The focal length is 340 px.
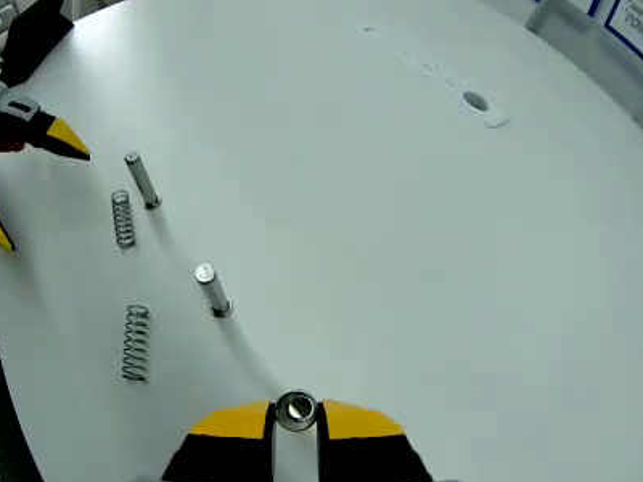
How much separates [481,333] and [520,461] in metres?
0.113

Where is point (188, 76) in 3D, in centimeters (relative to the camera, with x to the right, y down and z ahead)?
(-16.0, -20.4, 36.0)

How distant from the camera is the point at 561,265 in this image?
0.920 ft

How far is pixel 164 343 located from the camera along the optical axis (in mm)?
208

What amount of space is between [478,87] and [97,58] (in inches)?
22.73

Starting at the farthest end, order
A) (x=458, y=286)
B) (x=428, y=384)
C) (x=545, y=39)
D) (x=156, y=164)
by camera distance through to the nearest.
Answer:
(x=545, y=39) > (x=156, y=164) > (x=458, y=286) > (x=428, y=384)

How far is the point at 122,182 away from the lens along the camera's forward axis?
0.891ft

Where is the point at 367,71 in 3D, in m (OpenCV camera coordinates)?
(0.062, -0.218, 0.397)

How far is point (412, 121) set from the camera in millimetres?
353

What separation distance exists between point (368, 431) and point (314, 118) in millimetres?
312

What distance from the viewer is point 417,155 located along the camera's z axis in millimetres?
325

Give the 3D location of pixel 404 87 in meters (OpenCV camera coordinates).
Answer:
(0.106, -0.192, 0.388)

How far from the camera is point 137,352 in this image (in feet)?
0.660

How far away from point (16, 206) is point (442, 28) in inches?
28.40

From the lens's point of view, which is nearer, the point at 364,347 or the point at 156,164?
the point at 364,347

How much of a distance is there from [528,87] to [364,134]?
0.373 meters

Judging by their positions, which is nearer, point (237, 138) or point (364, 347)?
point (364, 347)

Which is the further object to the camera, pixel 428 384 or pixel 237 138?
pixel 237 138

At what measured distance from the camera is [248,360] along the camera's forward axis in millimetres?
211

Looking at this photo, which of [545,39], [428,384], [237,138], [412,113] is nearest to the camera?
[428,384]

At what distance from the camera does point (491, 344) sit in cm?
23.4

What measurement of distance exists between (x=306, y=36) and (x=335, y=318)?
1.345ft

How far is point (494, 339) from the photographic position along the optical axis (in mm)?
236
